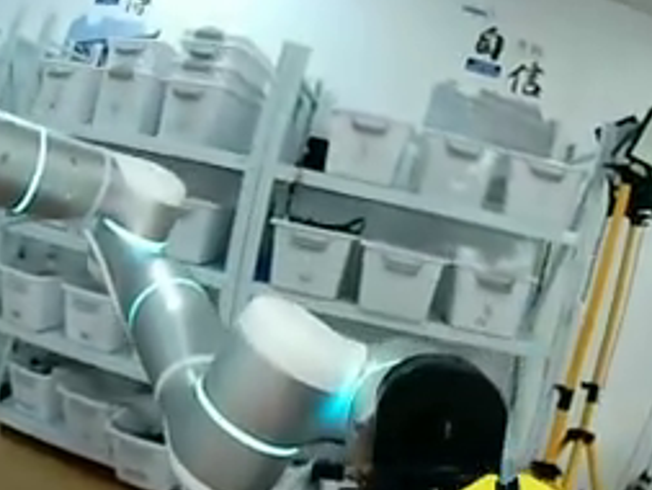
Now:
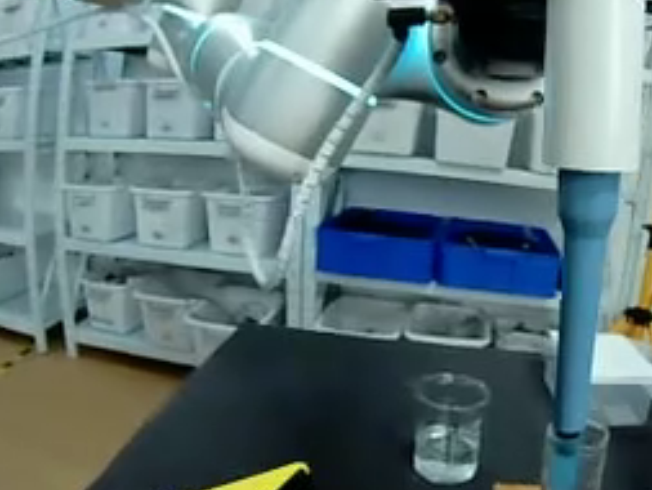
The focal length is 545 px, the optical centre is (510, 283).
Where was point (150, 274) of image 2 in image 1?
[74, 367]
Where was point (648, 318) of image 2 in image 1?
[552, 472]
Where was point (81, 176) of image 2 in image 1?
[15, 254]
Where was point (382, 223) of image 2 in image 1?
hidden
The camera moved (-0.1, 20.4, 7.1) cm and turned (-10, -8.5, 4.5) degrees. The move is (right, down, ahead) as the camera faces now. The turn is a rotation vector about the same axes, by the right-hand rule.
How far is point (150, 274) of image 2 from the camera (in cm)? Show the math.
Match in image 1: (74, 367)
Lens distortion: too large to triangulate
Estimated depth ≈ 203.9 cm
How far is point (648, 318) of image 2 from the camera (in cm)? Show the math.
Match in image 1: (552, 472)
Lens distortion: too large to triangulate
Estimated depth ≈ 181.9 cm
